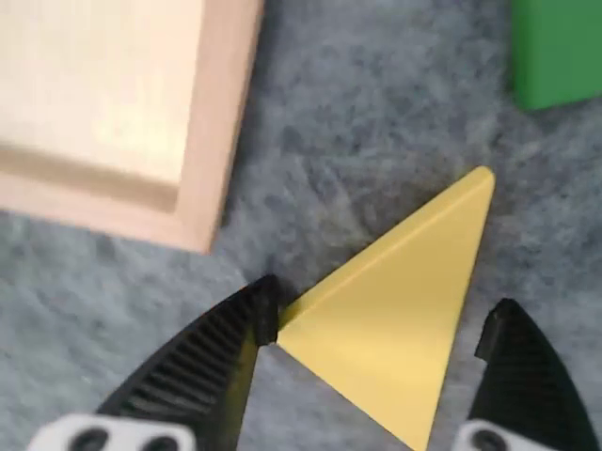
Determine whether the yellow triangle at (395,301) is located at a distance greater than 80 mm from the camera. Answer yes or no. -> yes
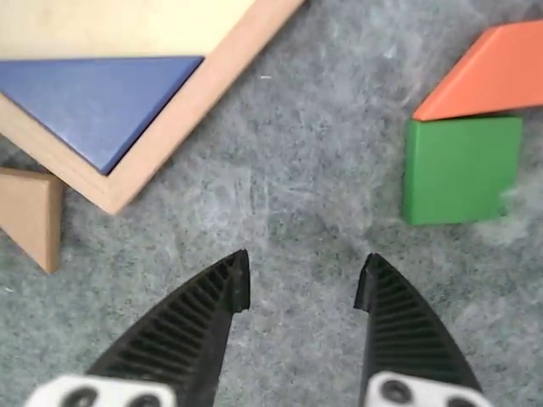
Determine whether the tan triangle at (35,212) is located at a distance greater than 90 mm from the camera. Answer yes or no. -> yes
